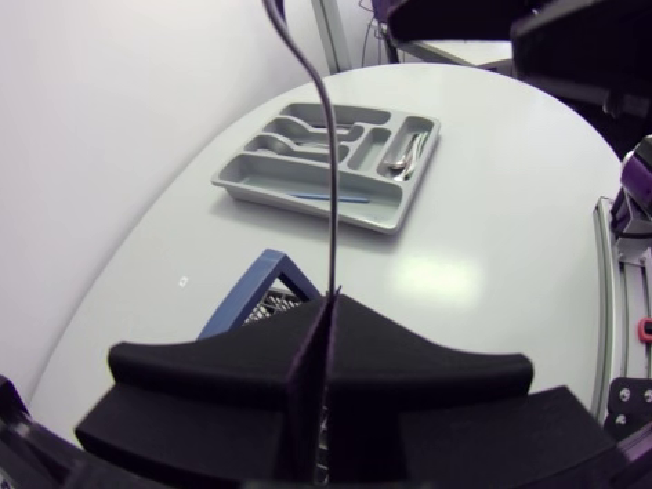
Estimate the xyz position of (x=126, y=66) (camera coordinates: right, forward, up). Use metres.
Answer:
(-0.455, 0.511, 0.382)

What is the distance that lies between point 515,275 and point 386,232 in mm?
187

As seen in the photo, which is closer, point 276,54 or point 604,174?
point 604,174

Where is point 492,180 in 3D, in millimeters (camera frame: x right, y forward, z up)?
(274, 456, 102)

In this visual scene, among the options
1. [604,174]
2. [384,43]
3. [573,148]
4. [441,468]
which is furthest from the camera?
[384,43]

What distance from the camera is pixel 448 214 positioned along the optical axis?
440mm

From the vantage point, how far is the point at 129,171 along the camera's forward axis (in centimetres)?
60.7

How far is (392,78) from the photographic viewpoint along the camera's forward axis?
0.760 metres

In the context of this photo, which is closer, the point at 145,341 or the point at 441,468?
the point at 441,468

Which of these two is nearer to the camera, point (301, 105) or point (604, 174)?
point (604, 174)

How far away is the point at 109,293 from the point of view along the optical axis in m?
0.525

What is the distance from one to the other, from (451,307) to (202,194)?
0.535 m

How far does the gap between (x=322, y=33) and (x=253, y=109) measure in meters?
0.318

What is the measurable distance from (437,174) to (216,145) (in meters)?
0.564

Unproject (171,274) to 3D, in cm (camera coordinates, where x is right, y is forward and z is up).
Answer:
(-27.5, 51.2, -5.7)

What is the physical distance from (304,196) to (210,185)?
0.806 ft

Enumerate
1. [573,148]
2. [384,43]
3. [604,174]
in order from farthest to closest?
1. [384,43]
2. [573,148]
3. [604,174]

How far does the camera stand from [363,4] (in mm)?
1160

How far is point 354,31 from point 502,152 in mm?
1093

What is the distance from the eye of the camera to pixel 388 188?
46.7cm

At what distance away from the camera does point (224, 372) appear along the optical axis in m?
0.042

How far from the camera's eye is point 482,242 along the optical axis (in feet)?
1.298

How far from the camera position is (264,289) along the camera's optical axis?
0.612 ft
